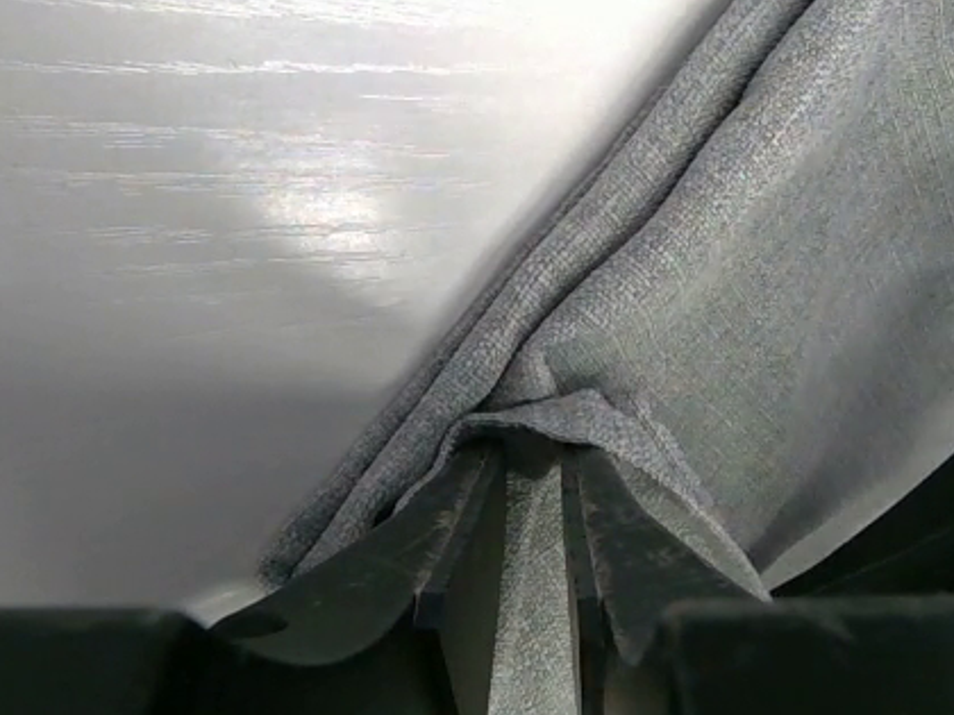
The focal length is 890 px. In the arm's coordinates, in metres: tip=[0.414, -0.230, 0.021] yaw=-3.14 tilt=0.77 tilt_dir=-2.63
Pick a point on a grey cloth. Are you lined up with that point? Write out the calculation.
Grey cloth: pixel (777, 307)
Where the gripper would land if lowered vertically: (530, 452)
Error right in the picture ≈ 0.069 m
Error up in the picture ≈ 0.002 m
Picture right, in the arm's axes = (cos(yaw), sin(yaw)) = (cos(-3.14), sin(-3.14)) = (-1.000, -0.002)
Picture up, in the arm's axes = (-sin(yaw), cos(yaw)) = (0.002, -1.000)
Move = error right × picture right + error up × picture up = 0.069 × (-1.000, -0.002) + 0.002 × (0.002, -1.000) = (-0.069, -0.002) m
Target = tip + move = (0.414, -0.230) + (-0.069, -0.002) = (0.345, -0.232) m
Distance to move = √((-0.069)² + (-0.002)²) = 0.069 m
Lined up (within 0.02 m)? 0.069 ≥ 0.02, so no
